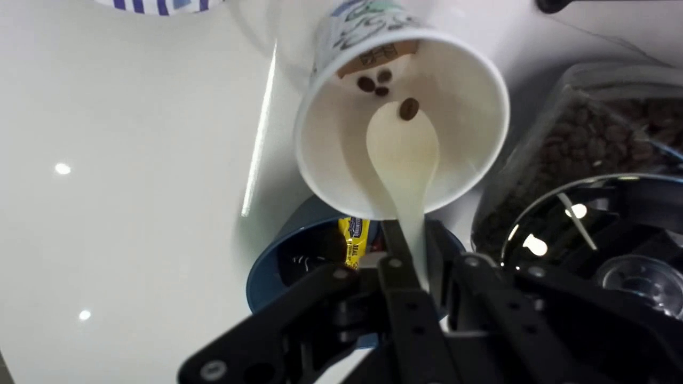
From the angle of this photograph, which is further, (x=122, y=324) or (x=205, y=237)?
(x=122, y=324)

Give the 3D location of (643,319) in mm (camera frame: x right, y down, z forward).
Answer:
(74, 31, 97)

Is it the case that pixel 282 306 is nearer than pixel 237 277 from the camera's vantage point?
Yes

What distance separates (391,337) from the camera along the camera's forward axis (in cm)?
9.0

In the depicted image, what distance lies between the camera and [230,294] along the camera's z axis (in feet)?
1.366

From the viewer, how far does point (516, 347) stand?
8.3 cm

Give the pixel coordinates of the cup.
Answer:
(472, 122)

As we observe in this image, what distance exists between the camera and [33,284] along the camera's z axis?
14.89 inches

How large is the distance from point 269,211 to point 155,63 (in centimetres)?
14.7

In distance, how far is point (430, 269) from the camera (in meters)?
0.152

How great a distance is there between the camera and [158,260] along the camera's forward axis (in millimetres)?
371

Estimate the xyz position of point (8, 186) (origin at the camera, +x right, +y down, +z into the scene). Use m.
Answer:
(-0.258, -0.006, 0.301)

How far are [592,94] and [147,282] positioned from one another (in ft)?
1.319

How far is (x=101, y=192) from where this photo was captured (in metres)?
0.313

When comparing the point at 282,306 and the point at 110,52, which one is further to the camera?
the point at 110,52

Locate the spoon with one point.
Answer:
(403, 146)

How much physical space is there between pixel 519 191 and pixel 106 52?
0.842ft

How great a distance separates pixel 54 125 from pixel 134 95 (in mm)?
64

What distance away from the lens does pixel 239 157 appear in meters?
0.304
